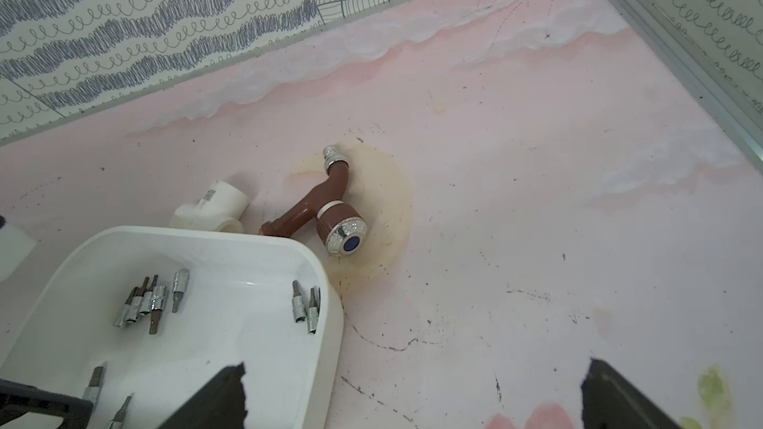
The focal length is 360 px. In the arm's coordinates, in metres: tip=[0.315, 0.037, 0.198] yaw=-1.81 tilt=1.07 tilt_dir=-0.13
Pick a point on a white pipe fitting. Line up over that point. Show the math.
White pipe fitting: at (212, 207)
Going straight down, the gripper lands at: (464, 417)
Gap right in the picture ≈ -0.216 m
Gap up in the picture ≈ 0.151 m
Picture right, in the arm's axes = (cos(yaw), sin(yaw)) = (cos(-1.81), sin(-1.81)) = (-0.237, -0.972)
Picture up, in the arm's axes = (-sin(yaw), cos(yaw)) = (0.972, -0.237)
Move = gap right · picture right + gap up · picture up = -0.216 · (-0.237, -0.972) + 0.151 · (0.972, -0.237) = (0.198, 0.174) m
Target = tip + move = (0.315, 0.037) + (0.198, 0.174) = (0.513, 0.211) m
Distance to move = √(0.198² + 0.174²) = 0.264 m
Lined up already (within 0.02 m)? 0.264 ≥ 0.02, so no
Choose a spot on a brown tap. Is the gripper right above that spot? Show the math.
Brown tap: at (330, 215)
Going straight down, the gripper lands at: (464, 417)
Gap right in the picture ≈ -0.098 m
Gap up in the picture ≈ 0.133 m
Picture right, in the arm's axes = (cos(yaw), sin(yaw)) = (cos(-1.81), sin(-1.81)) = (-0.237, -0.972)
Picture up, in the arm's axes = (-sin(yaw), cos(yaw)) = (0.972, -0.237)
Move = gap right · picture right + gap up · picture up = -0.098 · (-0.237, -0.972) + 0.133 · (0.972, -0.237) = (0.153, 0.064) m
Target = tip + move = (0.315, 0.037) + (0.153, 0.064) = (0.468, 0.101) m
Distance to move = √(0.153² + 0.064²) = 0.166 m
Lined up (within 0.02 m)? 0.166 ≥ 0.02, so no
